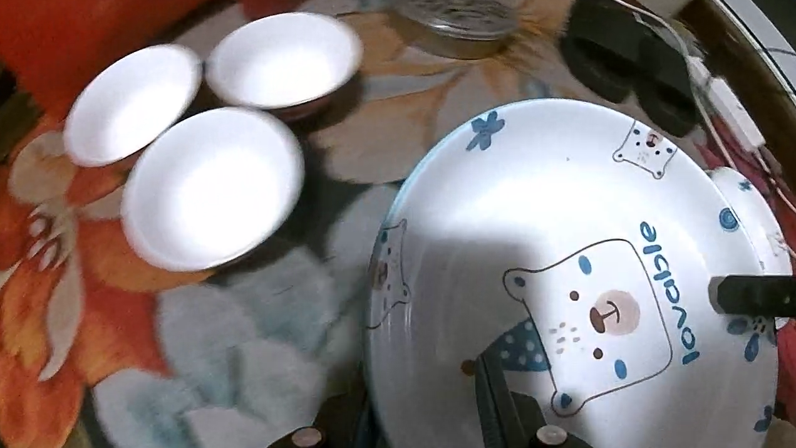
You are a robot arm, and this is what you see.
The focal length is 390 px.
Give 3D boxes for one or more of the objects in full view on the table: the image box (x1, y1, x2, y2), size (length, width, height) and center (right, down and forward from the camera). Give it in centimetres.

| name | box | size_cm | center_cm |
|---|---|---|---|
| white bowl | [121, 108, 304, 271] | [11.5, 9.3, 4.7] | [-12.0, -2.4, 23.1] |

